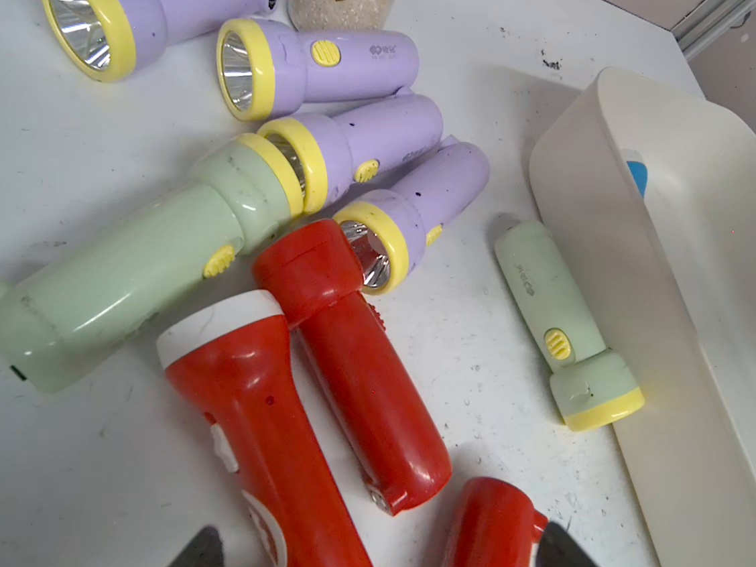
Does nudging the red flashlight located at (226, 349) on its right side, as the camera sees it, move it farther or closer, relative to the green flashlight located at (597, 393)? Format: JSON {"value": "farther"}
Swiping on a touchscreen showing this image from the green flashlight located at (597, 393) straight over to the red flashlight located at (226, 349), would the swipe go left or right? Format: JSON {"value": "left"}
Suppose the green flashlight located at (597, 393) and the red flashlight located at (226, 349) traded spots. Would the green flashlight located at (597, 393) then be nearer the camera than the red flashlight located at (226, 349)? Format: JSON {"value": "yes"}
